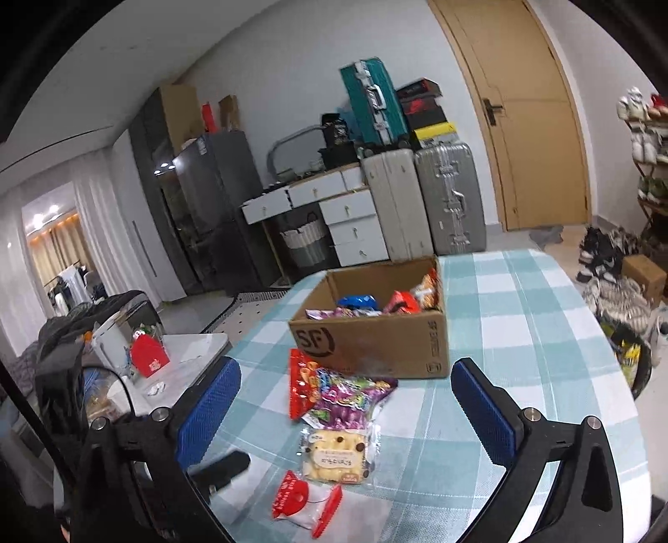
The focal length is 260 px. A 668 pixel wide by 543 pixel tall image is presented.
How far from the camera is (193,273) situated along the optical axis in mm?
2722

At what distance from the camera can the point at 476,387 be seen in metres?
0.085

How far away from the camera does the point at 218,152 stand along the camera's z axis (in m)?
1.840

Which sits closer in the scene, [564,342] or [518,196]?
[564,342]

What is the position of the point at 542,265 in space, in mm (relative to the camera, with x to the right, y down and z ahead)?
(462, -56, 476)

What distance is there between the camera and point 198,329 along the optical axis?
2045 mm

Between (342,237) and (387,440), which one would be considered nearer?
(387,440)

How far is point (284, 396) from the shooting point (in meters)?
0.386

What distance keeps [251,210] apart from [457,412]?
6.807ft

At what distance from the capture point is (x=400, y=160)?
1.455 metres

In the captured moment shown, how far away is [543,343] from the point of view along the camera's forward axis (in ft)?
0.984

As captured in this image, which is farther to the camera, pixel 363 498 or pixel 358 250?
pixel 358 250

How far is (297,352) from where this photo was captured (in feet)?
1.094

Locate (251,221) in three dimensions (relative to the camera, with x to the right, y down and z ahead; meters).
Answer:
(-0.793, -0.573, 1.995)

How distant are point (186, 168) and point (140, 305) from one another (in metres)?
1.337

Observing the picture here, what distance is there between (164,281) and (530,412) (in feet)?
12.759

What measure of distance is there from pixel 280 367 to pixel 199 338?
0.646m
